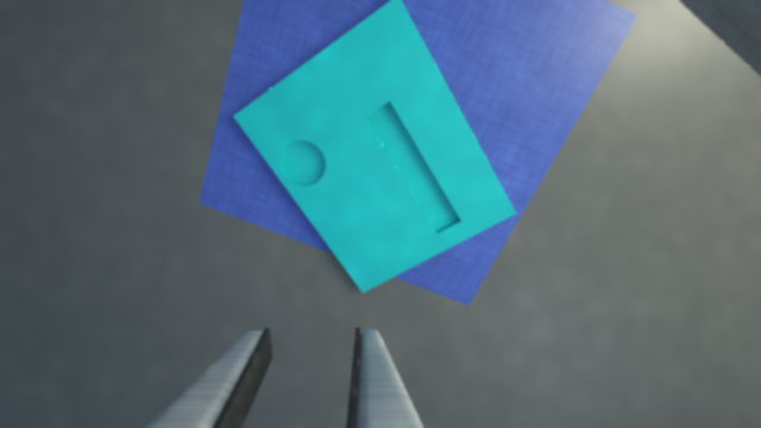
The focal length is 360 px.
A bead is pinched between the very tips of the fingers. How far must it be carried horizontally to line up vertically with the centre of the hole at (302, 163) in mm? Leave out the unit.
61
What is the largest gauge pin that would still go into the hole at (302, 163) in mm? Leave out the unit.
40
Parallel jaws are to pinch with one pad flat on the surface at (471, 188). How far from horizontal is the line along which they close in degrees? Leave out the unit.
90
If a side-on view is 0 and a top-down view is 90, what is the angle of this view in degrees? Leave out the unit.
69
